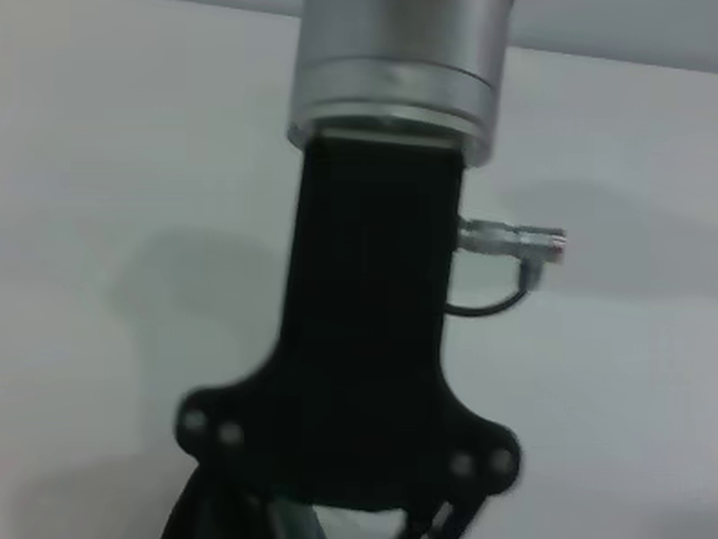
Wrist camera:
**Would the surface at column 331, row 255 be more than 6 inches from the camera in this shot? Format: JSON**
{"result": true}

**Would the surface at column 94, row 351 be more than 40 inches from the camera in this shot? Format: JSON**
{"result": false}

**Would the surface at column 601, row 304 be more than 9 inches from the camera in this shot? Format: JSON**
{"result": true}

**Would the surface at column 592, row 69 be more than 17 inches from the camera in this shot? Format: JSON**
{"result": true}

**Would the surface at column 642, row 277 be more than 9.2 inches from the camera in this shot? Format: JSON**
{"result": true}

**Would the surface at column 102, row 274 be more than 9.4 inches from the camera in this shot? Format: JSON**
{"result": true}

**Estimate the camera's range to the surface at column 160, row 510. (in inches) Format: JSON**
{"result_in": 14.7}

